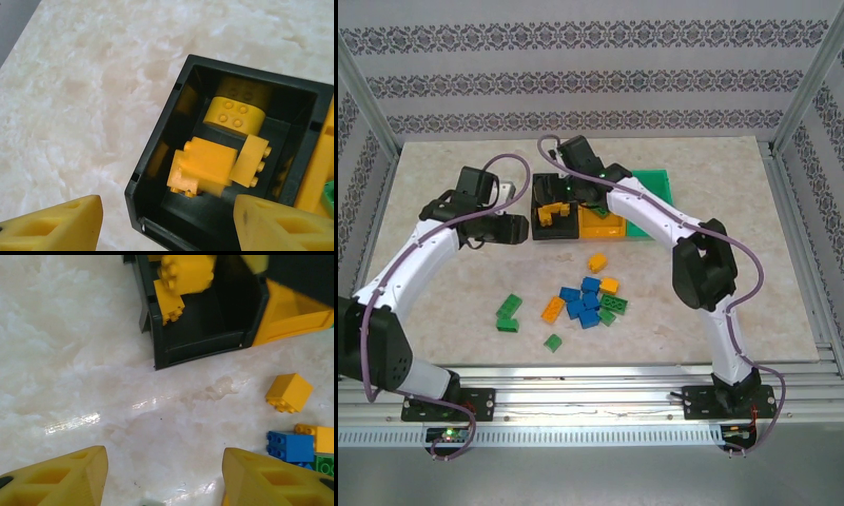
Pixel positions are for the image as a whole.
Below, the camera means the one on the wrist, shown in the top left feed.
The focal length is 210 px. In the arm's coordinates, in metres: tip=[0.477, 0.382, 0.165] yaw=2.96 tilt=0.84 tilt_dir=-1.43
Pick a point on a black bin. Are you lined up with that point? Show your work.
Black bin: at (156, 141)
Going straight down, the gripper lands at: (212, 200)
Offset right in the image ≈ -0.035 m
Offset up in the image ≈ 0.052 m
Image right, in the arm's axes = (cos(yaw), sin(yaw)) = (cos(2.96), sin(2.96)) = (-0.984, 0.181)
Image up, in the arm's axes = (-sin(yaw), cos(yaw)) = (-0.181, -0.984)
Move = offset right × image right + offset up × image up = -0.035 × (-0.984, 0.181) + 0.052 × (-0.181, -0.984) = (0.025, -0.058) m
New position = tip + move = (0.477, 0.382) + (0.025, -0.058) = (0.502, 0.324) m
Length of the move = √(0.025² + (-0.058)²) = 0.063 m
Lined up (within 0.02 m)? 0.063 ≥ 0.02, so no
